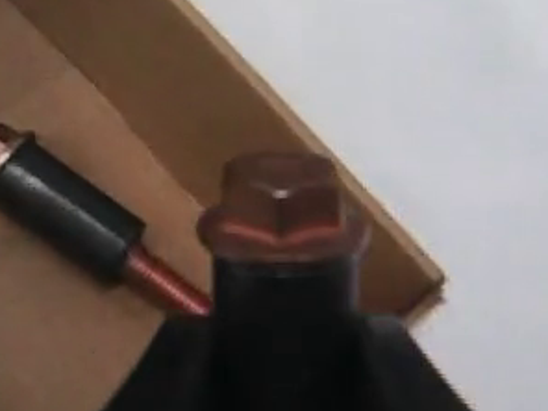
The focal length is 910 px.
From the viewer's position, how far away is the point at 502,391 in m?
0.265

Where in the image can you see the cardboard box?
(161, 47)

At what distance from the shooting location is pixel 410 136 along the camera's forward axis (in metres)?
0.302

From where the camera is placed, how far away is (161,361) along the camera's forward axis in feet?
0.336

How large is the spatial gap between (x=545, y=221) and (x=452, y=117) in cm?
4.6

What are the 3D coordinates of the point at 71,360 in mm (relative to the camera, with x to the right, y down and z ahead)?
(-49, 37, 223)

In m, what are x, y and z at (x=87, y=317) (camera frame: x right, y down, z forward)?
(-0.046, 0.028, 0.229)

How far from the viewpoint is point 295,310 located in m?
0.100

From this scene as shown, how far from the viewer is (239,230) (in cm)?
10.2

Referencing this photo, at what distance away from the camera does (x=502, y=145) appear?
0.316 meters

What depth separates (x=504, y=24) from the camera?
0.350m

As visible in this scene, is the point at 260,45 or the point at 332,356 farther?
the point at 260,45

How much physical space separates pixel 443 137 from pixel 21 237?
0.145 m

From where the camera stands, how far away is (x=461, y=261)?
283mm

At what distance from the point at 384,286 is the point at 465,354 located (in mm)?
42

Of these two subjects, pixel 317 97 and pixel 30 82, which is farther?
pixel 317 97

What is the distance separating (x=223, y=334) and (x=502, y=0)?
286 mm

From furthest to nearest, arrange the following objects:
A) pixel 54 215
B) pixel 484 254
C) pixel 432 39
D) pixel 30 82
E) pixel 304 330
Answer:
pixel 432 39
pixel 484 254
pixel 30 82
pixel 54 215
pixel 304 330
